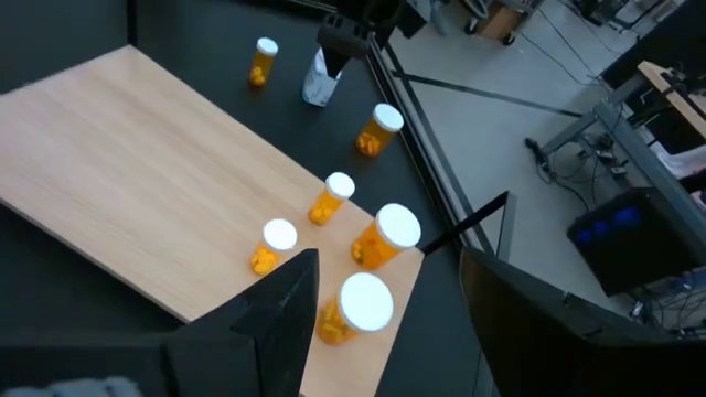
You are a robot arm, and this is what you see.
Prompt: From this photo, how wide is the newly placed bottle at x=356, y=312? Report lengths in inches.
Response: The newly placed bottle at x=356, y=312 is approximately 1.4 inches in width.

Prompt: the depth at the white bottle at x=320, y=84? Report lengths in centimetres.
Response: From the lens, the white bottle at x=320, y=84 is about 50.6 centimetres away.

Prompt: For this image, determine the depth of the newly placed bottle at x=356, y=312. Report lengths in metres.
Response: Measured from the camera, the newly placed bottle at x=356, y=312 is 0.262 metres away.

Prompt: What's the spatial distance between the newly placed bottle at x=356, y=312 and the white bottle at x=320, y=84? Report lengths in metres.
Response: The newly placed bottle at x=356, y=312 and the white bottle at x=320, y=84 are 0.352 metres apart.

